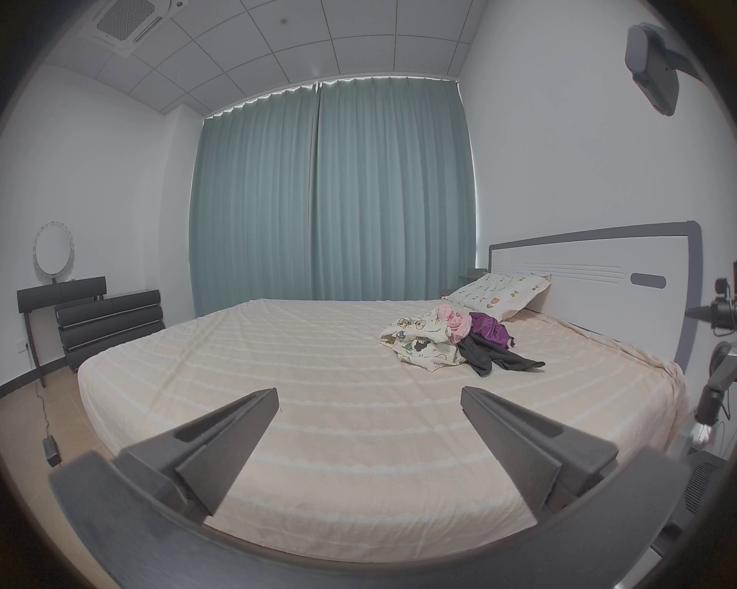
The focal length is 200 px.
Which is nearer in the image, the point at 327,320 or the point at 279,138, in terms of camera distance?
the point at 327,320

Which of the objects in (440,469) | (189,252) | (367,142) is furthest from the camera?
(189,252)

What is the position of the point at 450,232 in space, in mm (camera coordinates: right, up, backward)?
(812, 604, -1819)

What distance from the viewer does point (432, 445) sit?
0.885ft

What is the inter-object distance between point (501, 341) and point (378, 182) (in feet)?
5.776

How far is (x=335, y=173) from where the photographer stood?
1780 mm

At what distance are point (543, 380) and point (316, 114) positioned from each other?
107.81 inches

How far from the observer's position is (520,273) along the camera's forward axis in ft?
3.556

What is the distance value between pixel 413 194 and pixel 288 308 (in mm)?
1520

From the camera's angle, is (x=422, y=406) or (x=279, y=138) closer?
(x=422, y=406)

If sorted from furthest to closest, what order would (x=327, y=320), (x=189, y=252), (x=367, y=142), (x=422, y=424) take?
(x=189, y=252) → (x=367, y=142) → (x=327, y=320) → (x=422, y=424)

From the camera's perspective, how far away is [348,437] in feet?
0.967

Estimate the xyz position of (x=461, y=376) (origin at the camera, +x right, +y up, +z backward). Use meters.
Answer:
(0.246, -0.212, -0.467)

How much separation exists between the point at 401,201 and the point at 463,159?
81.1cm

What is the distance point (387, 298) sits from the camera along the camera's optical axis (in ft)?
6.365

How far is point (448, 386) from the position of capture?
43.0 centimetres

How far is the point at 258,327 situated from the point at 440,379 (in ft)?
2.692

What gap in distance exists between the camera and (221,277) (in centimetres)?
203.0

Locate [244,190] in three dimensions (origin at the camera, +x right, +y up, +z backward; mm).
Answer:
(-1370, 1160, -1854)

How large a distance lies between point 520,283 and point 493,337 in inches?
22.57

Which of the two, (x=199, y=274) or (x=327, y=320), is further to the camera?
(x=199, y=274)

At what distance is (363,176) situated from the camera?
69.73 inches

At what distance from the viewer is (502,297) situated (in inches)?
36.76
